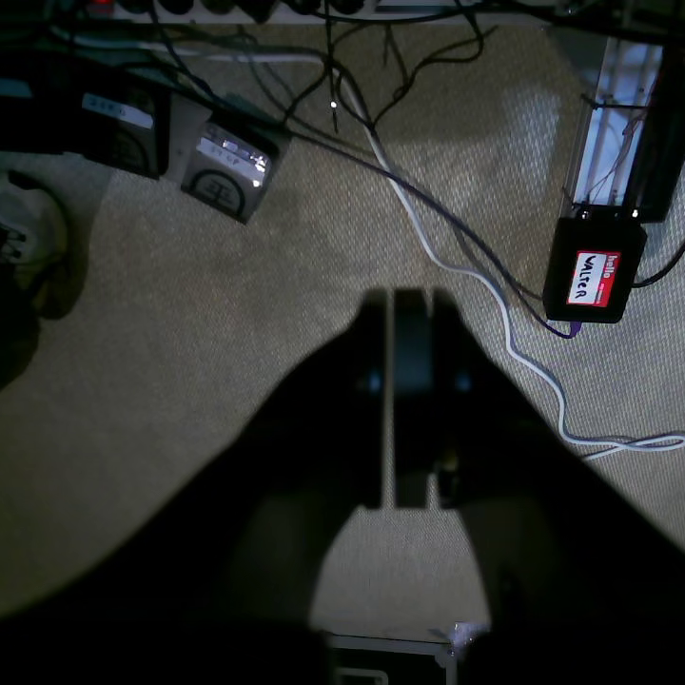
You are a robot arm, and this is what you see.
What does the labelled black box measure across? No need to be exact.
=> 102 mm
From this vantage point, how far off is the labelled black box? No need to be exact.
=> 630 mm
